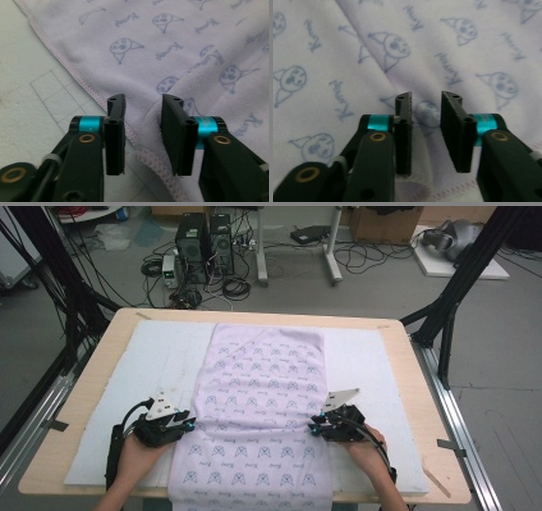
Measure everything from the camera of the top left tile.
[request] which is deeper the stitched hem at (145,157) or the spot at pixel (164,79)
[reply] spot at pixel (164,79)
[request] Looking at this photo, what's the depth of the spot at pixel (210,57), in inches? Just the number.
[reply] 5.3
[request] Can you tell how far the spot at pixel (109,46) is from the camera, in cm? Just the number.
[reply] 16.5
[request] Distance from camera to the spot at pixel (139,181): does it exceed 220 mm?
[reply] Nope
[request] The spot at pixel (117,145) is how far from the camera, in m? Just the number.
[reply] 0.073
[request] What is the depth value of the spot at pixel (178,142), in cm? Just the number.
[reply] 7.7
